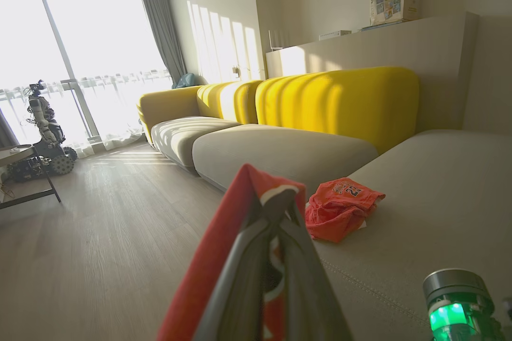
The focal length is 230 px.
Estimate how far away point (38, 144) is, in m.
2.31
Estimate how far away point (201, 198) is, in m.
1.53
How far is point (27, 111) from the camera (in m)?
2.29
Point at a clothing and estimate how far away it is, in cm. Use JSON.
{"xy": [343, 200], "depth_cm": 50.8}
